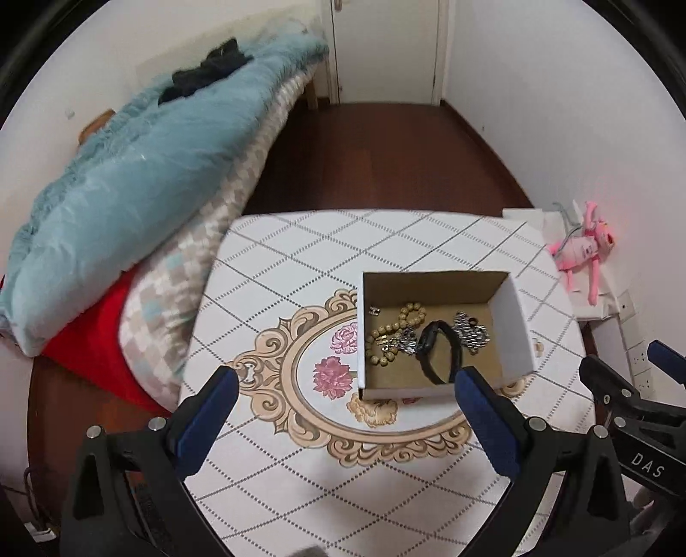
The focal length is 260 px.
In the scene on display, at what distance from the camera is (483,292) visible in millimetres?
290

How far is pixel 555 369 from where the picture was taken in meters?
0.256

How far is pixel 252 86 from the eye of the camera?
1.926 ft

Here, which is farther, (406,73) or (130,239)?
(406,73)

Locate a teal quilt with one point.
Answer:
(128,171)

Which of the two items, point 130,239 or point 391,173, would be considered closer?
point 130,239

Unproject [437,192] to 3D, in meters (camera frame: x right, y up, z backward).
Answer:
(0.424, 0.454, -1.102)

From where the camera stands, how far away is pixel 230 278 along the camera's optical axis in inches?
13.98

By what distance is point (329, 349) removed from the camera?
29.6 cm

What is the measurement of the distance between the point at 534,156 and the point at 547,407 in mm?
1117

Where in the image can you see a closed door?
[386, 47]

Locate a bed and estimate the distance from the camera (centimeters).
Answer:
[171, 180], 32.8 centimeters

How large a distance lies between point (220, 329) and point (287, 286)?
10.6cm

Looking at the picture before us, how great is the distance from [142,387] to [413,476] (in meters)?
0.392

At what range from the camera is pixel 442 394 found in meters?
0.248

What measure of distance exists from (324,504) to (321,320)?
0.215m

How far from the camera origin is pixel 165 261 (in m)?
0.344

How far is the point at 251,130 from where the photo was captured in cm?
49.4

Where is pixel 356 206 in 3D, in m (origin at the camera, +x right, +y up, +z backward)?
(0.050, 0.356, -1.067)

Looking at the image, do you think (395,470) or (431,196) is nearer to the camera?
(395,470)
